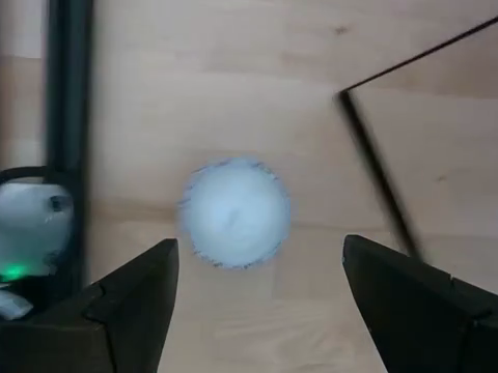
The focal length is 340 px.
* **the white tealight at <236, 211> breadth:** 6 cm
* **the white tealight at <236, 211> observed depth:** 18 cm
